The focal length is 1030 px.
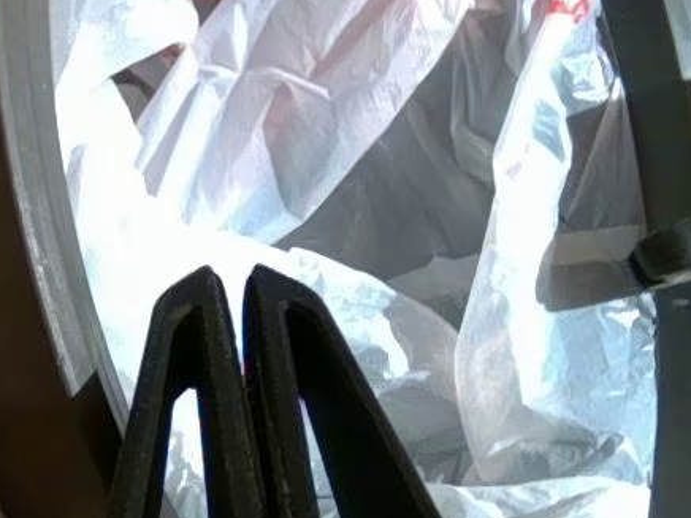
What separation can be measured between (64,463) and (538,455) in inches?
6.81

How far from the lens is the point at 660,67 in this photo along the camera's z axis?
0.295m

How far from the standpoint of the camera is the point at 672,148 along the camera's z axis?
12.00 inches

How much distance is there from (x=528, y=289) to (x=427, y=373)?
3.4 centimetres

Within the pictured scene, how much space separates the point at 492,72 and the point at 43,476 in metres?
0.192

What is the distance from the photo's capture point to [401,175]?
0.880ft

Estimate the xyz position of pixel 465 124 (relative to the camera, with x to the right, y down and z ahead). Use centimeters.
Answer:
(2.7, -3.3, 27.0)

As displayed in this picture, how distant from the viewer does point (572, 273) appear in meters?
0.286

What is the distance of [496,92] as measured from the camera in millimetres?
273

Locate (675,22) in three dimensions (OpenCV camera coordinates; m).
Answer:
(0.081, -0.059, 0.290)

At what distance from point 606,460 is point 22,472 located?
18.7cm

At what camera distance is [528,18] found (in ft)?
0.892

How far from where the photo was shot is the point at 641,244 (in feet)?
0.979

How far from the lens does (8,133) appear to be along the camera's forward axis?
10.3 centimetres

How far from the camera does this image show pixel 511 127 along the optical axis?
27.9 centimetres

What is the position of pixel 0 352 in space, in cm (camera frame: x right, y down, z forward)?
(-3.6, 1.0, 10.3)

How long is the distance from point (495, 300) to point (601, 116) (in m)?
0.065
